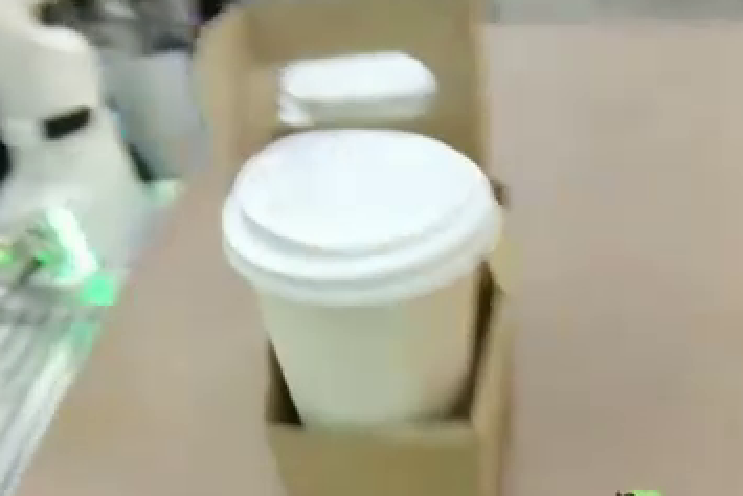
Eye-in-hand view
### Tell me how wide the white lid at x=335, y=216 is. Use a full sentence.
For the white lid at x=335, y=216, the width is 89 millimeters.

